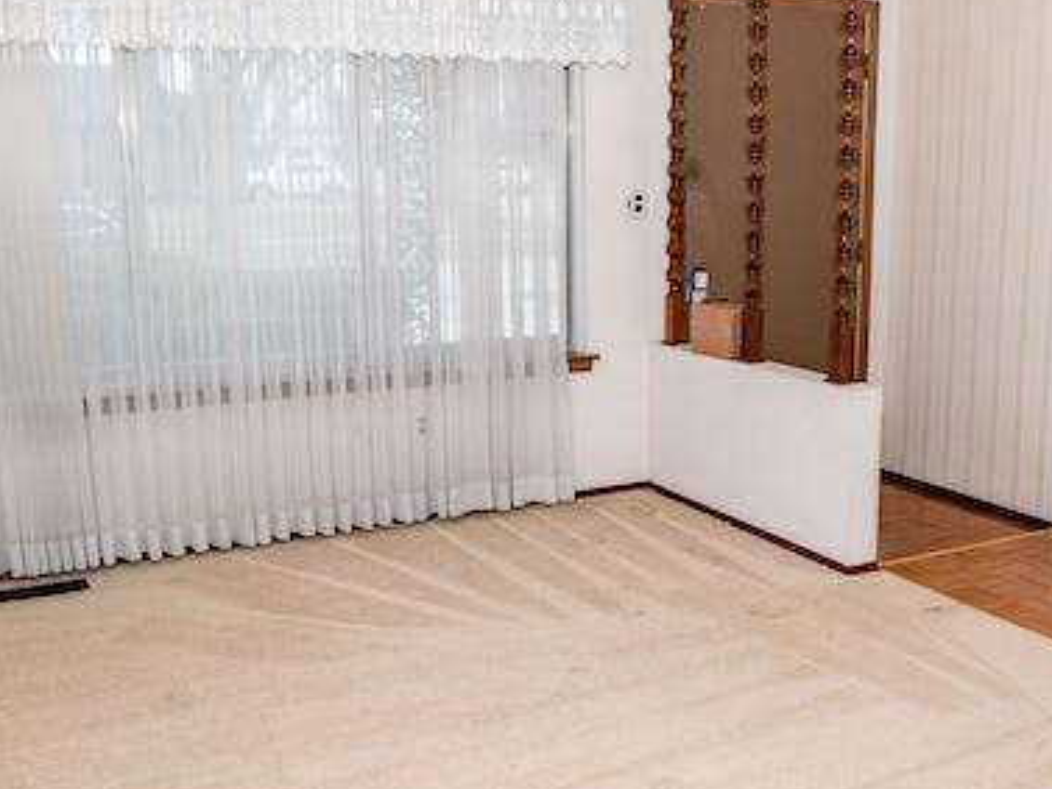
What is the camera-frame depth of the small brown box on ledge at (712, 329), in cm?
494.5
